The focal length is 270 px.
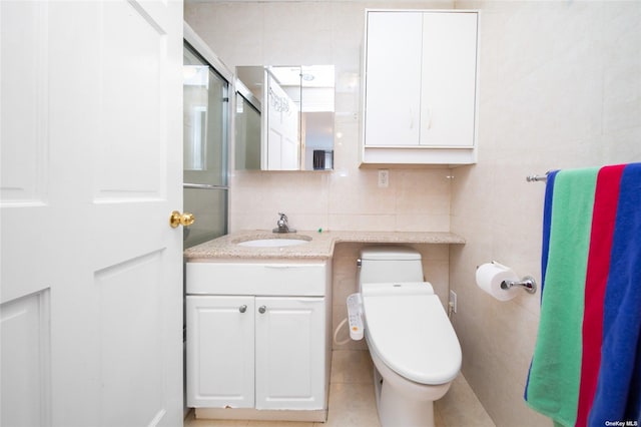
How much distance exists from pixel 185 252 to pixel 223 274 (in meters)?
0.20

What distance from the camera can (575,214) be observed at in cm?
68

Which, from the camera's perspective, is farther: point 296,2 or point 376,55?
point 296,2

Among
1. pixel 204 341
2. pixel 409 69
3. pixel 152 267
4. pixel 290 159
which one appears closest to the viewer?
pixel 152 267

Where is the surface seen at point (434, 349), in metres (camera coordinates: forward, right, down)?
(1.08, 0.46, 0.55)

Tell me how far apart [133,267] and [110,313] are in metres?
0.13

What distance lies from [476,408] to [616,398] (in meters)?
1.04

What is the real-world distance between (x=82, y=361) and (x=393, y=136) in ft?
4.89

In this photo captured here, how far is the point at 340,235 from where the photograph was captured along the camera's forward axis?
1.69m

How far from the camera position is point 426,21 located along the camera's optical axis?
1.41m

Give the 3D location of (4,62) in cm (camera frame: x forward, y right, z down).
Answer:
(45, -53, -25)

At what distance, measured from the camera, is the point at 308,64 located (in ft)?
5.82

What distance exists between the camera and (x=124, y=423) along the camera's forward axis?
0.73 m

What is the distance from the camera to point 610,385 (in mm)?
532

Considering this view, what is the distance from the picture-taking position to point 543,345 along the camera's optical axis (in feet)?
2.36

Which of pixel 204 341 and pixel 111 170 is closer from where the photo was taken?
pixel 111 170

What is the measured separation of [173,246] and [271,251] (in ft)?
1.34

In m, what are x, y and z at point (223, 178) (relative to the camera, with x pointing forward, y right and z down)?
(1.77, -0.64, -0.23)

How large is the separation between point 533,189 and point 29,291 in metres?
1.46

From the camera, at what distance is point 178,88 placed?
931 mm

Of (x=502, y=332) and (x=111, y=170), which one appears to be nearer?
(x=111, y=170)

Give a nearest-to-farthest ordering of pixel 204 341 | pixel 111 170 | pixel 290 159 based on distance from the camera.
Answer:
pixel 111 170 → pixel 204 341 → pixel 290 159

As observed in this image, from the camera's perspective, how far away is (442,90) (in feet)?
4.72
